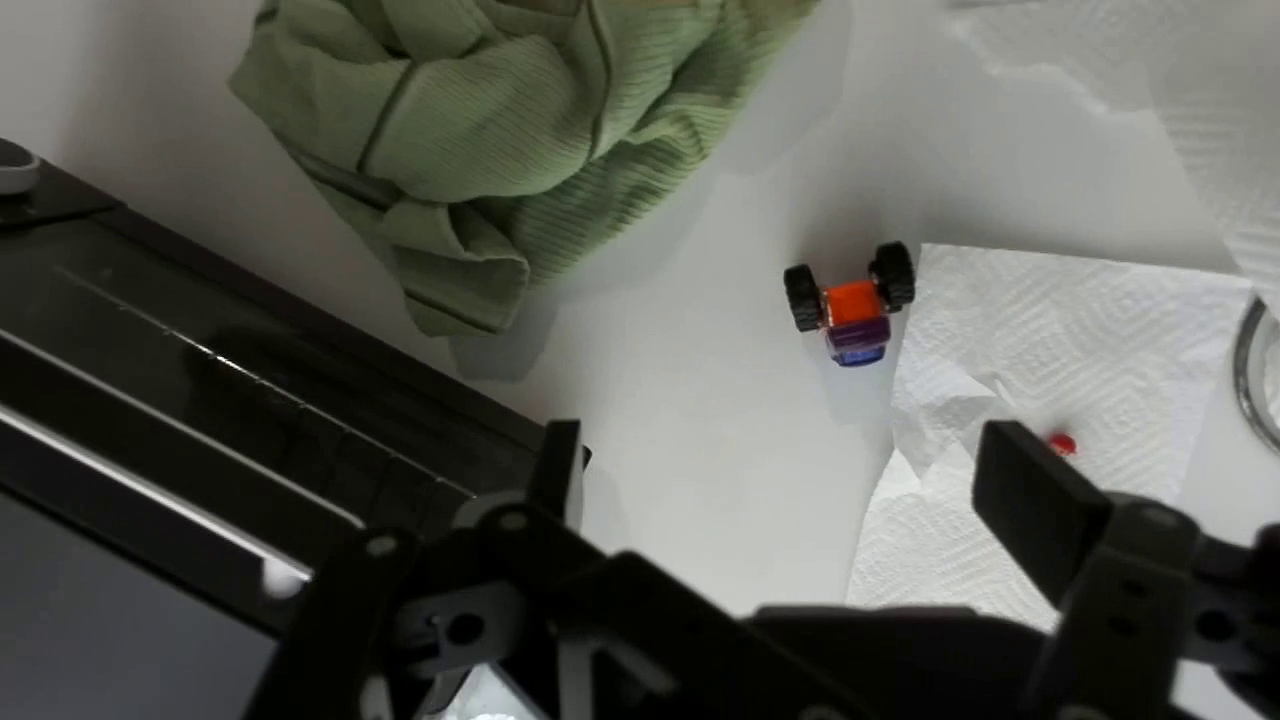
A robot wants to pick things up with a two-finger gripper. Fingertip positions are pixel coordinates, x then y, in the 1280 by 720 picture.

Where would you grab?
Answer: [[784, 345], [934, 258]]

